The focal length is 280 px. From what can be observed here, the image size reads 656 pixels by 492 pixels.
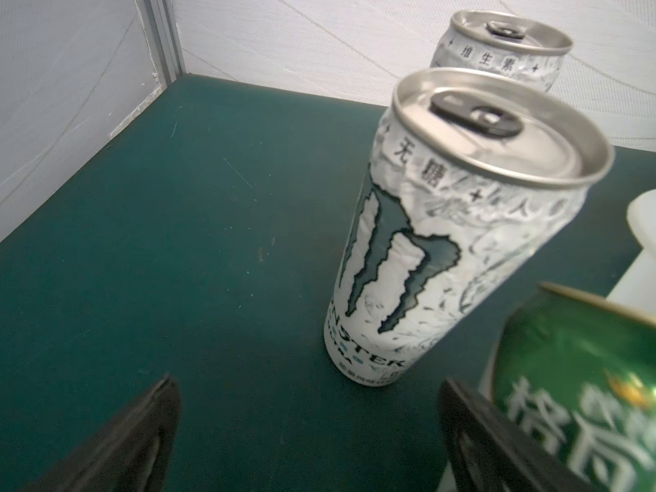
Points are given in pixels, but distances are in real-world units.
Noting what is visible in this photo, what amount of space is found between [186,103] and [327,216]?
0.24 metres

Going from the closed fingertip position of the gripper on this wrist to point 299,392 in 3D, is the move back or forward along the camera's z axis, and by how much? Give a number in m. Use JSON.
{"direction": "forward", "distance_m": 0.062}

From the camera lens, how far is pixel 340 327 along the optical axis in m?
0.14

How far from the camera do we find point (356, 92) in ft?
1.27

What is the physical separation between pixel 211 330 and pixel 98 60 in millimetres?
321

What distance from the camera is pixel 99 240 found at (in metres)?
0.20

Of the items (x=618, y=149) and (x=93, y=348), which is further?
(x=618, y=149)

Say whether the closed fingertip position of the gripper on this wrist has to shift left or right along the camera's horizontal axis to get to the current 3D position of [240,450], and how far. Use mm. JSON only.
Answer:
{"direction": "left", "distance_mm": 38}

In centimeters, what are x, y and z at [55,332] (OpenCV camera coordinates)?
(-16.5, 4.9, 15.7)

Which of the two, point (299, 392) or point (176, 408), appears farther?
point (299, 392)

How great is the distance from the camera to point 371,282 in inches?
3.93

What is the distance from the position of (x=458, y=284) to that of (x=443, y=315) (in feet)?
0.06

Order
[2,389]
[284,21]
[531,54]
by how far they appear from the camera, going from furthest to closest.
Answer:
[284,21]
[2,389]
[531,54]

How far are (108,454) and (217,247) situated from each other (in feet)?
0.51

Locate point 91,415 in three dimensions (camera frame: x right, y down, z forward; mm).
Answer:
(-124, 82, 137)

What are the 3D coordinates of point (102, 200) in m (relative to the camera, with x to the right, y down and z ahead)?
(-0.194, -0.037, 0.222)

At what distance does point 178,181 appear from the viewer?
24.6 centimetres

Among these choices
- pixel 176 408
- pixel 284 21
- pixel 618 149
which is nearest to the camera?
pixel 176 408

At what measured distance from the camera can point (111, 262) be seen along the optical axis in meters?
0.19

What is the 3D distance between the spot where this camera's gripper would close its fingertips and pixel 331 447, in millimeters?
71

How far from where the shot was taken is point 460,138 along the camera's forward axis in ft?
0.22

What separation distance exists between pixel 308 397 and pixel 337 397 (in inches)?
0.65

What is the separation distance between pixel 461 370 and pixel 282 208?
0.17m

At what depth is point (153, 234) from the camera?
209 mm

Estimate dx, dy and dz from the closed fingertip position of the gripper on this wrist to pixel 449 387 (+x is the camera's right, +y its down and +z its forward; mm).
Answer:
(46, -4, -2)

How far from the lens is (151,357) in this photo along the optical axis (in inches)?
6.19

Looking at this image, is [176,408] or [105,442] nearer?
[105,442]
